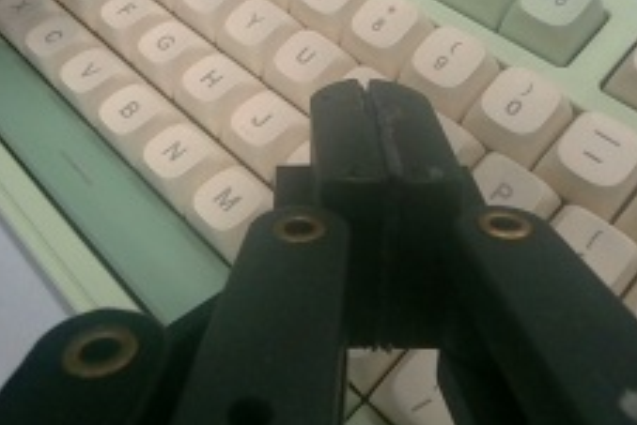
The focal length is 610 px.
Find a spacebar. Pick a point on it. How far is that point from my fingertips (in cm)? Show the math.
Where the fingertips would meet: pixel (368, 184), depth ≈ 11.2 cm
Spacebar: pixel (162, 257), depth ≈ 12.9 cm
Forward = object depth − fingertip depth = 12.9 − 11.2 = 1.7 cm
Right of the fingertips ≈ -4.2 cm
Down from the fingertips ≈ 1.7 cm
Total distance = √(forward² + right² + down²) = √(1.7² + (-4.2)² + 1.7²) = 4.8 cm
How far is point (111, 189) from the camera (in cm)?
13.8
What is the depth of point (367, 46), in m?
0.14
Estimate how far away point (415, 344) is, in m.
0.08
